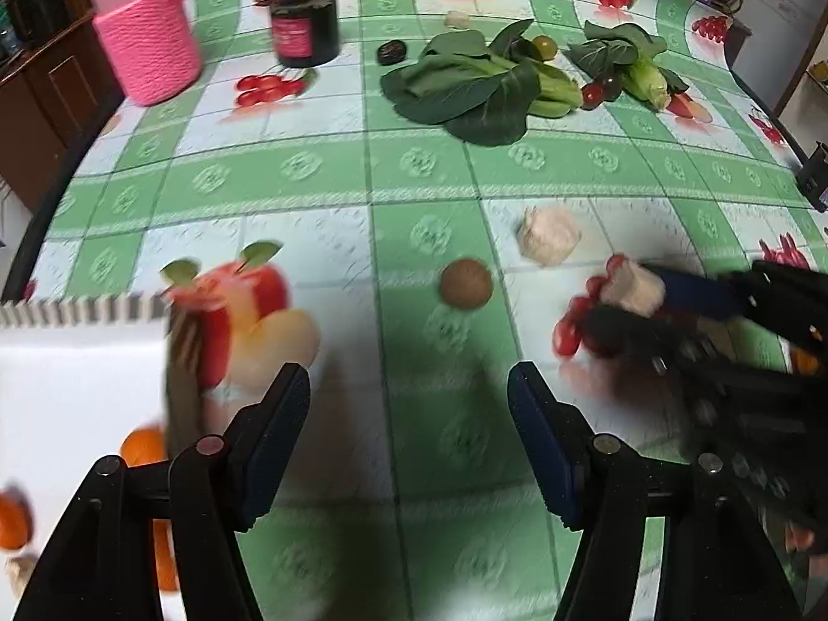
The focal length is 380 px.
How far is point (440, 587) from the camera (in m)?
0.105
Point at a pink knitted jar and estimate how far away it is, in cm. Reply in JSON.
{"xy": [153, 52], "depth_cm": 21.4}
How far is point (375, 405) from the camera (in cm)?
14.4
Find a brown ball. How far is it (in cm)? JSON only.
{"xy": [465, 281], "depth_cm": 15.3}
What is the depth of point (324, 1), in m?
0.238
